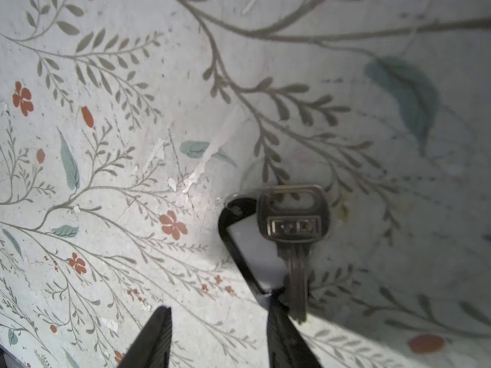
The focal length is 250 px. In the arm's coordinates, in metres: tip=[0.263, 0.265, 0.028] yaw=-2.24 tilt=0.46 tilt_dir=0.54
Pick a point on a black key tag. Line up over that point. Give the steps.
Black key tag: at (238, 246)
Spot straight below the gripper: (235, 286)
Offset right in the picture ≈ 0.003 m
Offset up in the picture ≈ 0.022 m
Picture right, in the arm's axes = (cos(yaw), sin(yaw)) = (cos(-2.24), sin(-2.24)) = (-0.620, -0.784)
Picture up, in the arm's axes = (-sin(yaw), cos(yaw)) = (0.784, -0.620)
Move = offset right · picture right + offset up · picture up = 0.003 · (-0.620, -0.784) + 0.022 · (0.784, -0.620) = (0.015, -0.016) m
Goal = tip + move = (0.263, 0.265) + (0.015, -0.016) = (0.278, 0.249) m
Distance to move = √(0.015² + (-0.016)²) = 0.022 m
Lined up to begin with (within 0.02 m)? 0.022 ≥ 0.02, so no
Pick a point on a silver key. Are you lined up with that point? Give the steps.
Silver key: at (294, 227)
Spot straight below the gripper: (235, 286)
Offset right in the picture ≈ 0.024 m
Offset up in the picture ≈ 0.036 m
Picture right, in the arm's axes = (cos(yaw), sin(yaw)) = (cos(-2.24), sin(-2.24)) = (-0.620, -0.784)
Picture up, in the arm's axes = (-sin(yaw), cos(yaw)) = (0.784, -0.620)
Move = offset right · picture right + offset up · picture up = 0.024 · (-0.620, -0.784) + 0.036 · (0.784, -0.620) = (0.013, -0.041) m
Goal = tip + move = (0.263, 0.265) + (0.013, -0.041) = (0.276, 0.224) m
Distance to move = √(0.013² + (-0.041)²) = 0.043 m
Lined up (within 0.02 m)? 0.043 ≥ 0.02, so no
